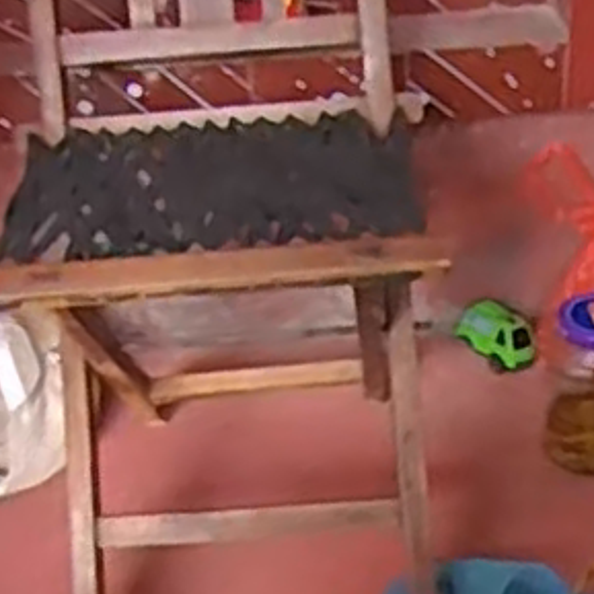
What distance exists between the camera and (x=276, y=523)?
3.402ft

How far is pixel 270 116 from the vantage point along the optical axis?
3.547ft

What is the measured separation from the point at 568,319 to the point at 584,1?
290 mm

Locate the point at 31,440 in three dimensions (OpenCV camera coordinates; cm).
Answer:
(-25.6, 13.9, 121.6)

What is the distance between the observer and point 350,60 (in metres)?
1.18

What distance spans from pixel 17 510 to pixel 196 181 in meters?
0.41

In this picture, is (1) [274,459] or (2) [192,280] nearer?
(2) [192,280]

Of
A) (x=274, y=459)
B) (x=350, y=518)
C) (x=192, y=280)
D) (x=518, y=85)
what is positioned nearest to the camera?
(x=192, y=280)

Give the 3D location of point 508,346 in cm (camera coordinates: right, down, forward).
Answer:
(22.8, 5.3, 134.9)

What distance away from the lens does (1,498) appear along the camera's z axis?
1.21 metres

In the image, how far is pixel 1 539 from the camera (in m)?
1.19

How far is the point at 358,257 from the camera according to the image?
0.87 m

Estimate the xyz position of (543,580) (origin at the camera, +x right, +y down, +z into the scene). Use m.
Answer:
(0.213, 0.245, 1.085)

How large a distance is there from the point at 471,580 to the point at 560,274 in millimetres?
388

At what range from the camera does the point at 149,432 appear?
51.07 inches

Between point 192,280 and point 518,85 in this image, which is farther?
point 518,85

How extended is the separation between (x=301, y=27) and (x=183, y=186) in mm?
211

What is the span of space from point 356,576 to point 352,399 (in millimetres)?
313

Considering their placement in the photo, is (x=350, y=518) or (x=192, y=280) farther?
(x=350, y=518)

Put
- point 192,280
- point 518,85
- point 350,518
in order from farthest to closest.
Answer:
1. point 518,85
2. point 350,518
3. point 192,280

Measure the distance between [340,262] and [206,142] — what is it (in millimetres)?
225

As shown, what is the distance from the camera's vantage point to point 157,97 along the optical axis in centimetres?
119.9

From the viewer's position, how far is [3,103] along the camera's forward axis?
1233 mm
